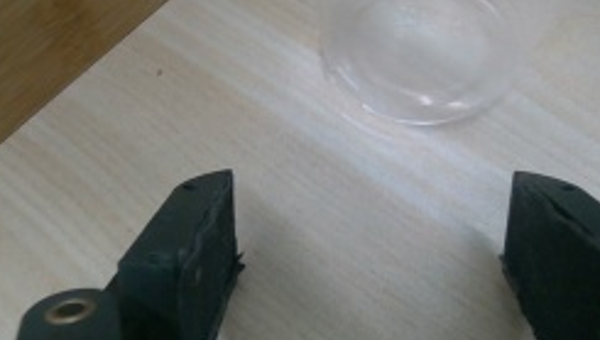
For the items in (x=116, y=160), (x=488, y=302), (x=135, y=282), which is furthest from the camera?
(x=116, y=160)

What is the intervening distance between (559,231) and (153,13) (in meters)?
0.113

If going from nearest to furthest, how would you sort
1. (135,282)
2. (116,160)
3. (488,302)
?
(135,282)
(488,302)
(116,160)

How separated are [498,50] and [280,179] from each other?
0.053 meters

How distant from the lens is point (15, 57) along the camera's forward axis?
0.117m

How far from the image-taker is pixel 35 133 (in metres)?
0.128

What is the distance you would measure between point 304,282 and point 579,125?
74 millimetres

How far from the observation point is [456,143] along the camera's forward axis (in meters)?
0.121

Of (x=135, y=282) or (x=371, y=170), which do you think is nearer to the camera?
(x=135, y=282)

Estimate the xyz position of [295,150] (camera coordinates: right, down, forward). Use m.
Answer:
(-0.001, -0.004, 0.122)

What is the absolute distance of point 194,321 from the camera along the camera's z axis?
7.1 centimetres

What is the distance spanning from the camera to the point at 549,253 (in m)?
0.078

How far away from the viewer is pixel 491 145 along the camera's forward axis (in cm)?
12.0

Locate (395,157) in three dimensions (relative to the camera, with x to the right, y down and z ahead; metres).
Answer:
(0.022, -0.003, 0.120)

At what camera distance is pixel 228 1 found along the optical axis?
0.144m

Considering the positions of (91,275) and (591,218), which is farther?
(91,275)

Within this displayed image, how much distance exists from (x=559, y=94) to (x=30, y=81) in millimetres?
124

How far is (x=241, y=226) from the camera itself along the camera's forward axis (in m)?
0.115

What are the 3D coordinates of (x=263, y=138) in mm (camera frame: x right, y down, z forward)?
(-8, -7, 124)

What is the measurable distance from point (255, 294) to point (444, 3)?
0.065m

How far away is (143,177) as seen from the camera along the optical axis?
12.1 centimetres

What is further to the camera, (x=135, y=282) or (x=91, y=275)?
(x=91, y=275)
